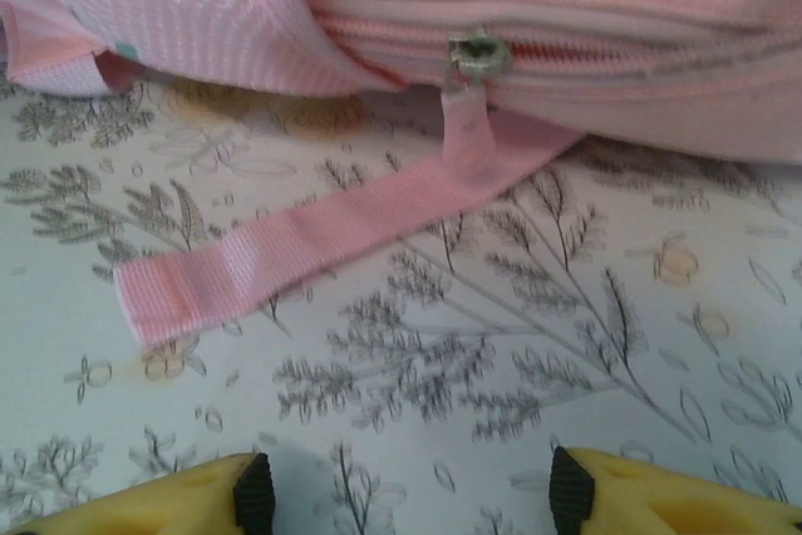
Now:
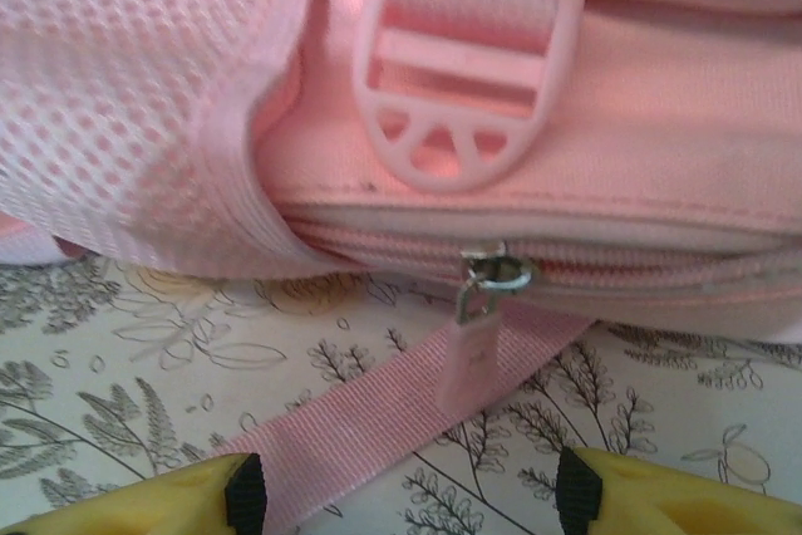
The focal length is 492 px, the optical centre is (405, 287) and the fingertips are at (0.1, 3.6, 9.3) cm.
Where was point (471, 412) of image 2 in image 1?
[451, 214]
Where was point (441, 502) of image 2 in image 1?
[417, 274]
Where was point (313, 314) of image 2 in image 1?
[320, 140]
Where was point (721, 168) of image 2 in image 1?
out of view
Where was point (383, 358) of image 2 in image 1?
[380, 175]
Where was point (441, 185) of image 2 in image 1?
out of view
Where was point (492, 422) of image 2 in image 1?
[468, 223]
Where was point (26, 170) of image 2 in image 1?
out of view
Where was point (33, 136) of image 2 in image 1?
out of view
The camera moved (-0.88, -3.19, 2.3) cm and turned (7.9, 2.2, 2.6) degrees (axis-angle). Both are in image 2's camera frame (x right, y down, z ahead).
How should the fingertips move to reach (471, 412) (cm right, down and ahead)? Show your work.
Same point in image 1: (451, 214)
Lens distortion: small
Without the rotation = (451, 214) rotated by (-7.9, -2.2, -2.6) degrees = (430, 281)
Shift in y = 281 - 412 = -131 px
Pixels from centre = 281 - 287 = -6 px
Depth = (focal length * move down - pixels from centre * move ahead) / shift = (492 * (-3.19) - (-6) * 2.3) / (-131) = (-1569.48 - (-13.8)) / (-131) = -1555.68 / (-131) = 11.9 cm
Right of the camera = (x - centre x) * depth / focal length = (471 - 405) * 11.9 / 492 = 1.6 cm
Down from the camera = (y - centre y) * depth / focal length = (412 - 287) * 11.9 / 492 = 3.0 cm
Offset = (right, down, depth) - fingertips = (1.6, 3.0, 11.9) - (0.1, 3.6, 9.3) = (1.5, -0.6, 2.6) cm
Between the fingers? no
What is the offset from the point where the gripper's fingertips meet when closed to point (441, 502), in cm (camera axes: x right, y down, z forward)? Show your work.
Same point in image 1: (417, 274)
Lens distortion: small
Without the rotation = (417, 274) rotated by (-7.9, -2.2, -2.6) degrees = (399, 342)
Shift in y = 342 - 502 = -160 px
Pixels from centre = 342 - 287 = 55 px
Depth = (focal length * move down - pixels from centre * move ahead) / shift = (492 * (-3.19) - 55 * 2.3) / (-160) = (-1569.48 - 126.5) / (-160) = -1695.98 / (-160) = 10.6 cm
Right of the camera = (x - centre x) * depth / focal length = (441 - 405) * 10.6 / 492 = 0.8 cm
Down from the camera = (y - centre y) * depth / focal length = (502 - 287) * 10.6 / 492 = 4.6 cm
Offset = (right, down, depth) - fingertips = (0.8, 4.6, 10.6) - (0.1, 3.6, 9.3) = (0.7, 1.0, 1.3) cm
Between the fingers? maybe
